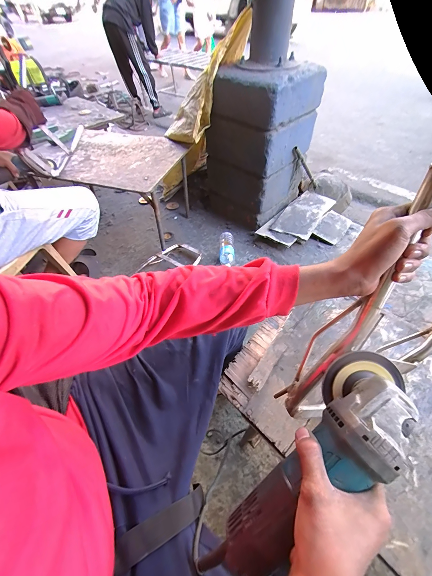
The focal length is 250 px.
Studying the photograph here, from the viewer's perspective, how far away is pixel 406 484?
1.350ft

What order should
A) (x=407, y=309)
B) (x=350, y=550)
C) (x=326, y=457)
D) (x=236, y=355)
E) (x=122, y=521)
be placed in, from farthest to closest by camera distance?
(x=407, y=309), (x=236, y=355), (x=122, y=521), (x=326, y=457), (x=350, y=550)

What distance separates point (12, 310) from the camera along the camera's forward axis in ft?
0.578

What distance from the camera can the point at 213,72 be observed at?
106.3 centimetres

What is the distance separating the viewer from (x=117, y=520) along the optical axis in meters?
0.304

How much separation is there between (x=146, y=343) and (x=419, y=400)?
1.818ft

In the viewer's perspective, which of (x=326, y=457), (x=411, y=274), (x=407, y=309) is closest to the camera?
(x=326, y=457)

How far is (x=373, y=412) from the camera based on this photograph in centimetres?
24.1

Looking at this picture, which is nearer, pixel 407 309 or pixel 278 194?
pixel 407 309

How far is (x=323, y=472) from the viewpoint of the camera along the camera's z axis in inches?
8.92

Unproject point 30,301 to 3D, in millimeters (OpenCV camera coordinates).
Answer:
(-142, 10, 188)

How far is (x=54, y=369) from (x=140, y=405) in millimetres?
220

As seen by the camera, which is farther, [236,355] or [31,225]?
[31,225]

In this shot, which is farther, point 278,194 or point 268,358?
point 278,194

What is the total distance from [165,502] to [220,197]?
4.883 feet

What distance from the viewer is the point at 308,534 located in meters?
0.204

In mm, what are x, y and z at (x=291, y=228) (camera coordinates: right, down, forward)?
(408, -323, 1331)

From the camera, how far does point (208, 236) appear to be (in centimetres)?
146.6

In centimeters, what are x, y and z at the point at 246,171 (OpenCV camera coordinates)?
(16.7, -64.3, 136.4)

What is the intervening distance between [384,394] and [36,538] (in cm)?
31.6

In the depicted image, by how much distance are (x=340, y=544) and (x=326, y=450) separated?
0.065 metres

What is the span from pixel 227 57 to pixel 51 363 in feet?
4.662

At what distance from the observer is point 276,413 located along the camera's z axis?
482mm
